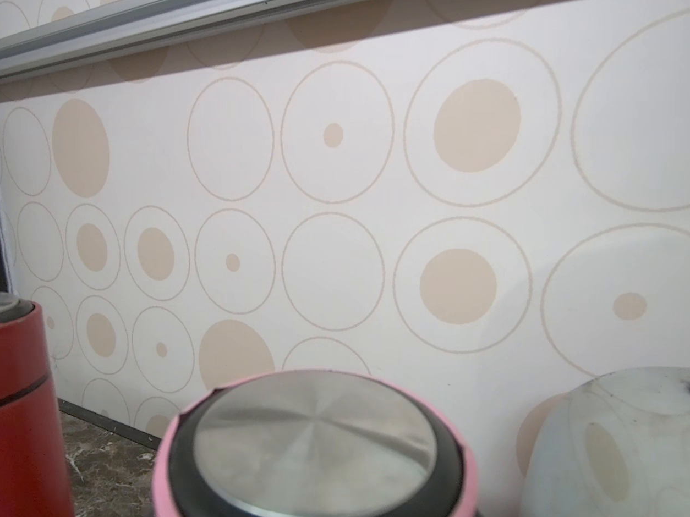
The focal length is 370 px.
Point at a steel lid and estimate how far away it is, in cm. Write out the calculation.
Pixel: (312, 446)
Opposite edges: (193, 448), (436, 448)
Size in the image = 436 - 193 = 243 px
True size ≈ 4.7 cm
Distance = focal length * true size / size in the image = 370 * 4.7 / 243 = 7.2 cm
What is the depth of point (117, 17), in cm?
34.3
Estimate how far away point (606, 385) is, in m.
0.193
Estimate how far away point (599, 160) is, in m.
0.244
